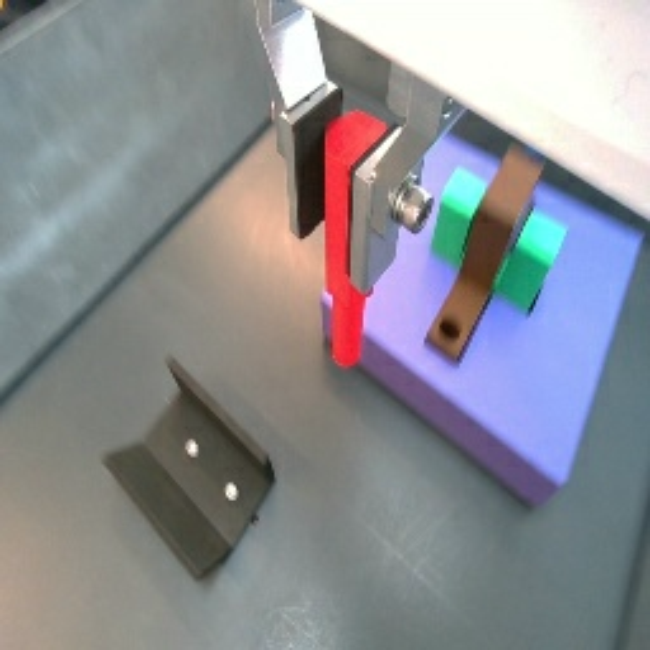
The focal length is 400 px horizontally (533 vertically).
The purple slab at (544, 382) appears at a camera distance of 33.1 centimeters.
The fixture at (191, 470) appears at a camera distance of 36.0 centimeters.
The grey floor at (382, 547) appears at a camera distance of 33.2 centimeters.
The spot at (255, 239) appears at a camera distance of 48.4 centimeters.
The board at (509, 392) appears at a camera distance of 32.8 centimeters.
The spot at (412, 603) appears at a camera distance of 31.4 centimeters.
